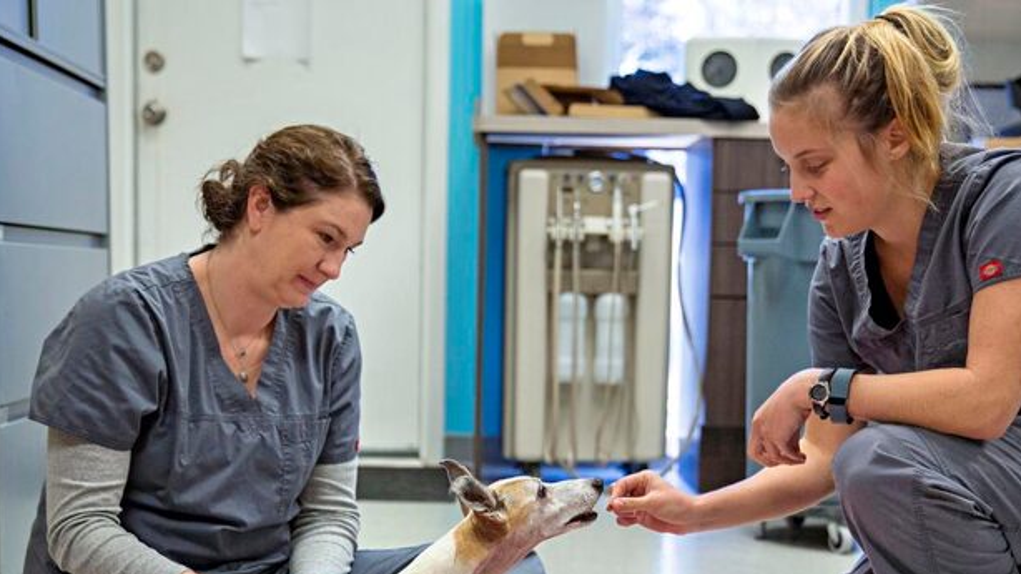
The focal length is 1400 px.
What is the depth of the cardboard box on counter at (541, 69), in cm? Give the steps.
Endpoints: (494, 71), (578, 71)
Physical size ≈ 26.6 cm
Size in pixels = 578 - 494 = 84 px
Depth = focal length · physical size / size in pixels = 1400 · 26.6 / 84 = 443.3 cm
